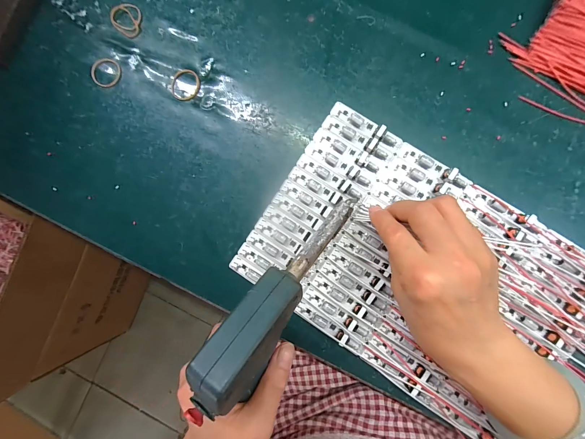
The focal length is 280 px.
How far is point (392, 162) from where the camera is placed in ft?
0.87

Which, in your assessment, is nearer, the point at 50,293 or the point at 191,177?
the point at 191,177

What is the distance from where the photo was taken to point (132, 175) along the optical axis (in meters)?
0.29

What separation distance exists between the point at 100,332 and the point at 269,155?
966 mm

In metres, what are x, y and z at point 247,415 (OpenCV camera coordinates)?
(-0.031, 0.136, 0.194)

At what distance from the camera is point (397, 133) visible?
0.27 metres

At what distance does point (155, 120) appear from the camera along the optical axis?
0.948 ft

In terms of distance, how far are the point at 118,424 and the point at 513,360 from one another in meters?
1.79

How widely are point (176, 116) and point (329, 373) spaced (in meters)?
0.34

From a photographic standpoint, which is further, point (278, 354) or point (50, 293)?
point (50, 293)

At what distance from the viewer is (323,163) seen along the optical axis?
27.0 cm

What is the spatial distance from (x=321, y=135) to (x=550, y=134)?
0.686 ft

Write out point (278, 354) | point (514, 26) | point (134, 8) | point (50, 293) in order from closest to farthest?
point (278, 354) < point (514, 26) < point (134, 8) < point (50, 293)

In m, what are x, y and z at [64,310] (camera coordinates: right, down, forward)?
(-0.573, 0.229, 0.698)

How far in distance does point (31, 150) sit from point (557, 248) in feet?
1.73

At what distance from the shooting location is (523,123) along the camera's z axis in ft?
0.84

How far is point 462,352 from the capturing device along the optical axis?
191 mm

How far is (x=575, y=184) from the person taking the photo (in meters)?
0.25

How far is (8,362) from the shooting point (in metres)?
0.61

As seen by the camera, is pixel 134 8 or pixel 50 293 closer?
pixel 134 8

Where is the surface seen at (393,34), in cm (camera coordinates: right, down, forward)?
(9.7, -17.7, 26.7)

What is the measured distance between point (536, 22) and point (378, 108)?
156 millimetres

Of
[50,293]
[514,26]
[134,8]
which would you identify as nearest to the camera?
[514,26]
